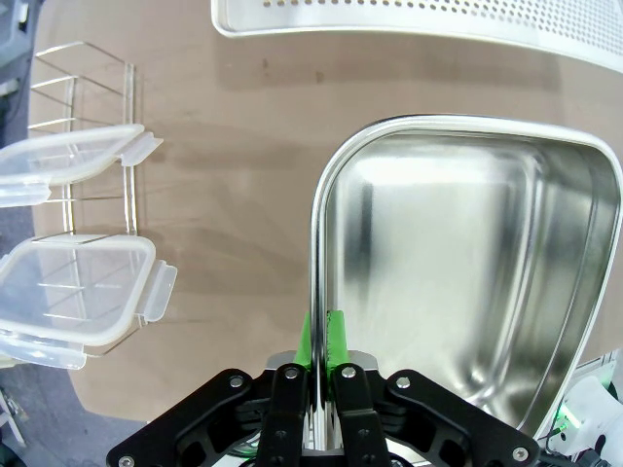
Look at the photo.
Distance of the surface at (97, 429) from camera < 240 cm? yes
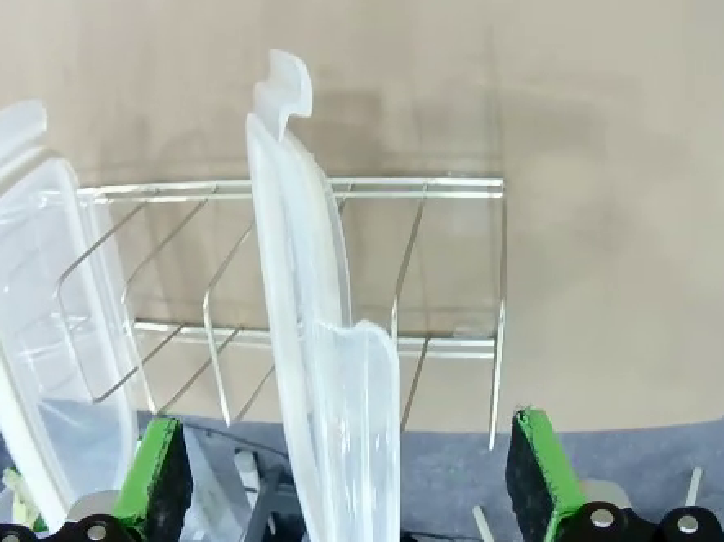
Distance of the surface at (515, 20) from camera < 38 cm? yes
